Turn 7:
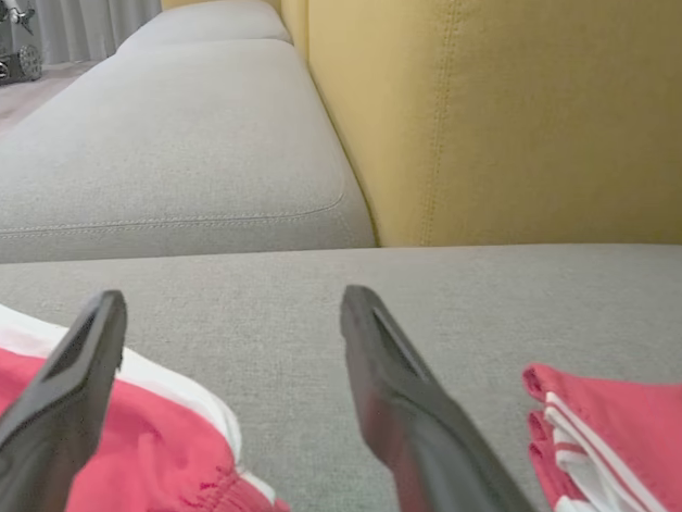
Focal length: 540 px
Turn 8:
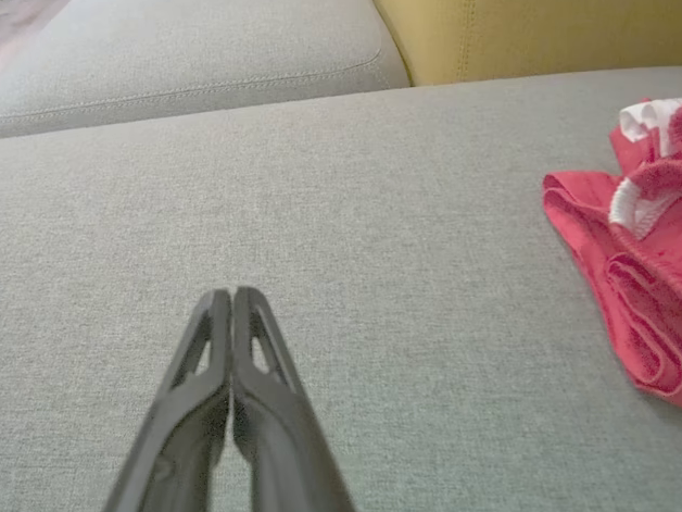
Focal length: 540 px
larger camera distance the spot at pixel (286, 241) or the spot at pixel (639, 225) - The spot at pixel (286, 241)
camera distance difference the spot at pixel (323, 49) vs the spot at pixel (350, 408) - 408 millimeters
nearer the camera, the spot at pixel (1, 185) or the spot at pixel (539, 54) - The spot at pixel (1, 185)
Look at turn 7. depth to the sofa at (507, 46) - 452 millimeters
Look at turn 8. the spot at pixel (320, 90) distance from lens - 610 millimeters
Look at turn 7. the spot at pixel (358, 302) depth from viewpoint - 103 millimeters
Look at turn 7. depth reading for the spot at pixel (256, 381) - 270 millimeters
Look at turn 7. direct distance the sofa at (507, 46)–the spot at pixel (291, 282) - 256 millimeters
